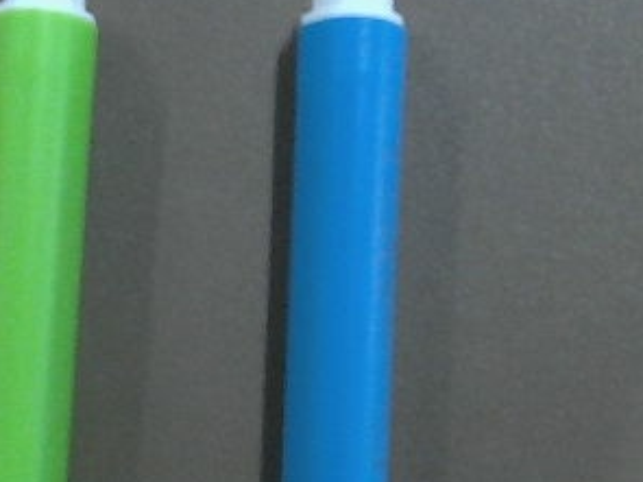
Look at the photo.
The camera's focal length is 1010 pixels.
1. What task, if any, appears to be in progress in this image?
No action is clearly under way, although the camera may be positioned to pick up one of the pen-like objects.
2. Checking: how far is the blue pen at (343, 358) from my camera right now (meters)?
0.144 meters
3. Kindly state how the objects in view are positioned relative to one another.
The green pen-like object is to the left of the blue one, and the two are roughly parallel.
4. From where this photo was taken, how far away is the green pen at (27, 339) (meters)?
0.141 meters
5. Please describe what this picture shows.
The picture shows a close view of two pen-like objects, one bright green and one blue, each with a white part at the top, against a plain grey surface.
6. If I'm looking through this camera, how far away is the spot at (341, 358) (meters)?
0.144 meters
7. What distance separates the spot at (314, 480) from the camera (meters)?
0.143 meters
